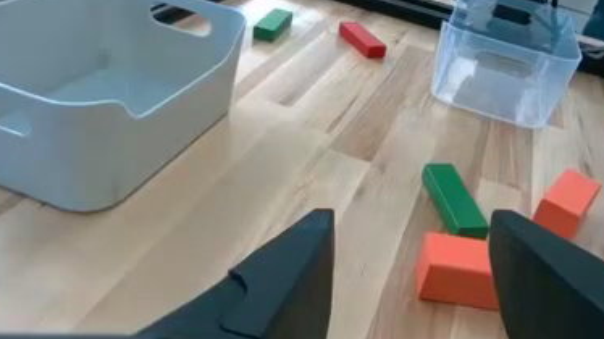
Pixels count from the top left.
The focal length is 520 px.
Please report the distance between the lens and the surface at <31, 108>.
0.288m
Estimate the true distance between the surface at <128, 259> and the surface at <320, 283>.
0.249m
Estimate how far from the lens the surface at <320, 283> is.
0.086m
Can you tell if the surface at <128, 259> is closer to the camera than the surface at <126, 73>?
yes
